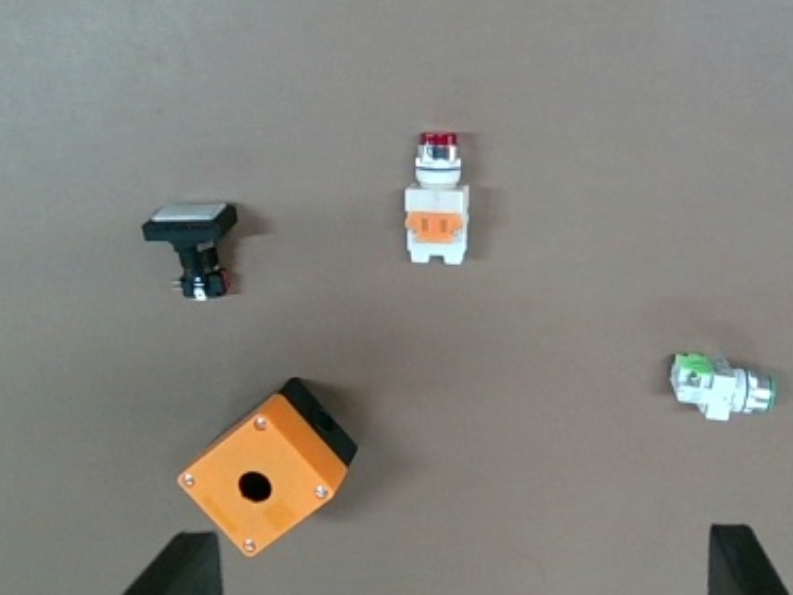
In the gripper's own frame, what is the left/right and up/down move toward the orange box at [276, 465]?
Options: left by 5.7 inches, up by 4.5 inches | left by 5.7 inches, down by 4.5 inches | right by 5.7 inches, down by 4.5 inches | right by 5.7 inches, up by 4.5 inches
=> left by 5.7 inches, down by 4.5 inches
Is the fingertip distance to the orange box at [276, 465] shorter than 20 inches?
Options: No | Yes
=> Yes
